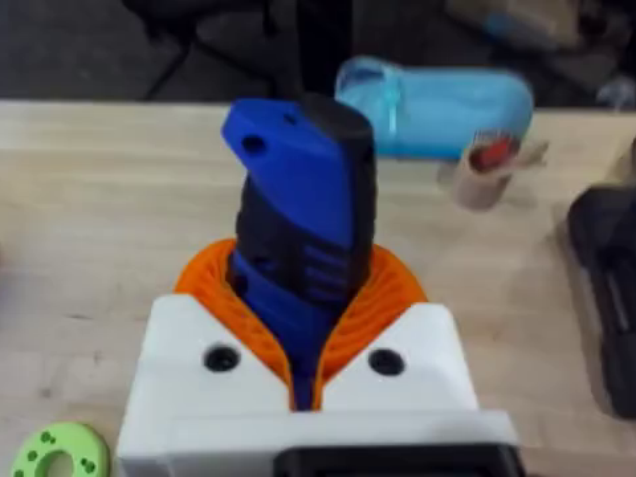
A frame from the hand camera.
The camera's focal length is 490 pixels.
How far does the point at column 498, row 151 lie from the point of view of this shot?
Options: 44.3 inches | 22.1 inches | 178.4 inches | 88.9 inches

22.1 inches

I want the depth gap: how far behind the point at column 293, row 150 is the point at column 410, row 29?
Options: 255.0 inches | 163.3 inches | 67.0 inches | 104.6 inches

67.0 inches

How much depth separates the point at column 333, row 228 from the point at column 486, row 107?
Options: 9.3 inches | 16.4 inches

16.4 inches

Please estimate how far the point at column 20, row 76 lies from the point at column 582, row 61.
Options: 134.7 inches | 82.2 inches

82.2 inches

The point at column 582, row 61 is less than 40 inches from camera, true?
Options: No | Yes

No

